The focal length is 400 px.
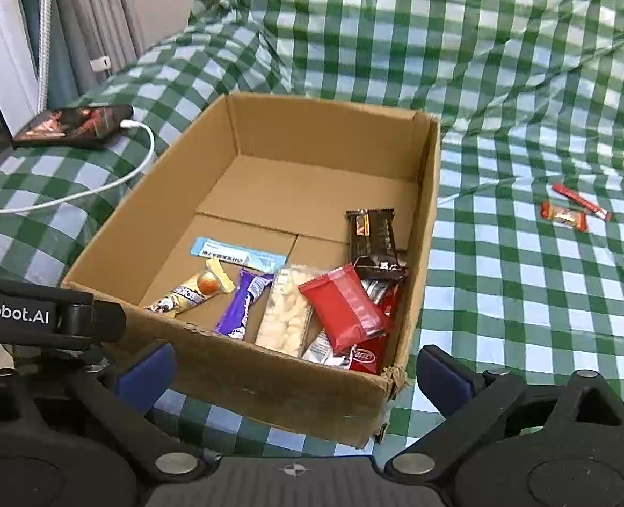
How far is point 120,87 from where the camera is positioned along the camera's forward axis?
0.474 m

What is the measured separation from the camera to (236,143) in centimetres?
55.4

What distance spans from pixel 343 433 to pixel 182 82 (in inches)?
19.18

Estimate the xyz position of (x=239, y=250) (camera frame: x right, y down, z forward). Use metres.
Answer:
(-0.081, -0.004, 0.444)

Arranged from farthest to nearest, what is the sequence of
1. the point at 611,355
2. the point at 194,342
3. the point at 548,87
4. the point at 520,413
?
the point at 548,87 → the point at 611,355 → the point at 194,342 → the point at 520,413

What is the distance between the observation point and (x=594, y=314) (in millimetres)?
383

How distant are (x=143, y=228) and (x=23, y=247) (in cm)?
13.0

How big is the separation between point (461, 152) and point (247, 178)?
0.342 meters

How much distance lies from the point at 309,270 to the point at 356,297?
0.203 feet

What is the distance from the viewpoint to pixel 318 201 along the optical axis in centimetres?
49.7

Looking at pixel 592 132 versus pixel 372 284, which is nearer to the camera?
pixel 372 284

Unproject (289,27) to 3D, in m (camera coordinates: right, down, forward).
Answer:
(-0.039, -0.421, 0.660)

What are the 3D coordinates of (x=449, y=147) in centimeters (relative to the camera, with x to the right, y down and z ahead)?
(22.7, -17.3, 61.4)

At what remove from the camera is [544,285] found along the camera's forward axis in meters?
0.420

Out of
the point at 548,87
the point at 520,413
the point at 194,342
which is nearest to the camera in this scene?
the point at 520,413

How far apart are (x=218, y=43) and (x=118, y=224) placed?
0.410m

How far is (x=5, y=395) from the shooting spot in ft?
0.225

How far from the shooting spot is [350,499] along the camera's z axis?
0.049 m

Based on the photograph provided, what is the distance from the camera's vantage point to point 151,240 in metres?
0.406

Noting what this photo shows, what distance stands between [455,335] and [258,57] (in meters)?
0.557

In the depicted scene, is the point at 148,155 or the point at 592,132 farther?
the point at 592,132

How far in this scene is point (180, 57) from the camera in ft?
1.777

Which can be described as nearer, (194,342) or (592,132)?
(194,342)
